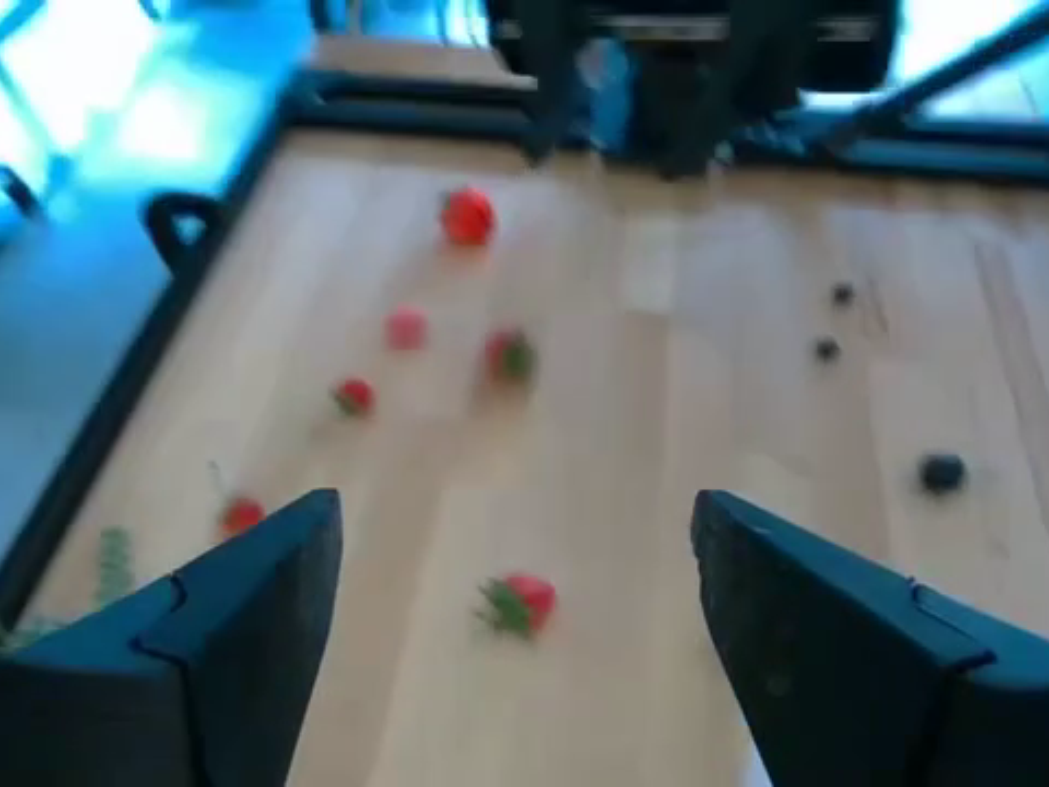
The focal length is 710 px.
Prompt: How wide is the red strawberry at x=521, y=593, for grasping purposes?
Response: Approximately 3.8cm

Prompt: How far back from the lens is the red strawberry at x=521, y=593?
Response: Approximately 40.2cm

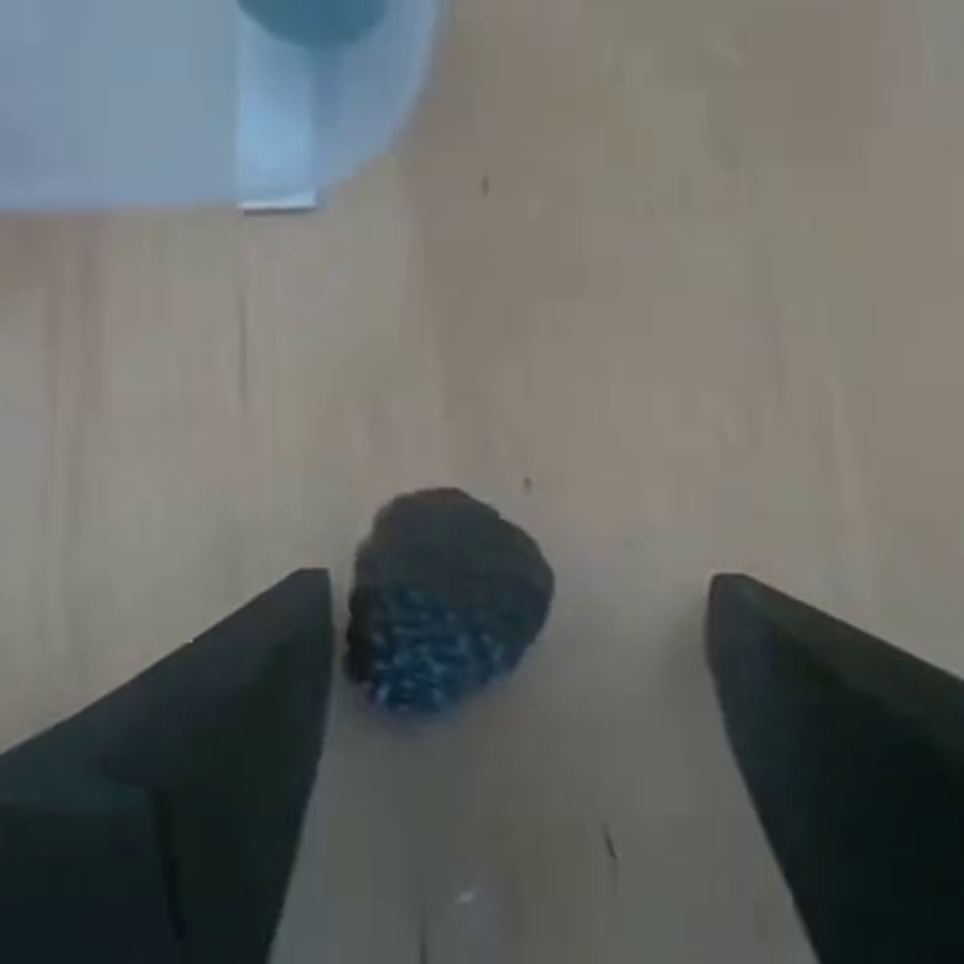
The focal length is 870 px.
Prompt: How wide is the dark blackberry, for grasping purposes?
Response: Approximately 2.4cm

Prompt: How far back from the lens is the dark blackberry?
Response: Approximately 10.5cm

